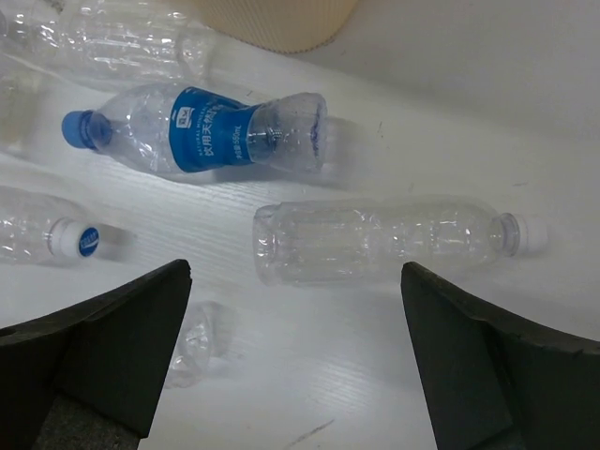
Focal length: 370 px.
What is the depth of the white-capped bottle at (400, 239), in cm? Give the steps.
Real size ≈ 22.8 cm
Opposite edges: (254, 245), (546, 234)
Apparent size = √((546 − 254)² + (245 − 234)²) = 292 px
Depth = focal length × real size / apparent size = 370 × 22.8 / 292 = 28.9 cm
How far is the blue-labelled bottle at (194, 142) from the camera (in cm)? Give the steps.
Real size ≈ 6.2 cm
Opposite edges: (194, 87), (194, 172)
Apparent size = 172 − 87 = 85 px
Depth = focal length × real size / apparent size = 370 × 6.2 / 85 = 27.0 cm
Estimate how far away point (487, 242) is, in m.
0.302
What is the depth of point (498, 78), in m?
0.303
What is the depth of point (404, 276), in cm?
14.7
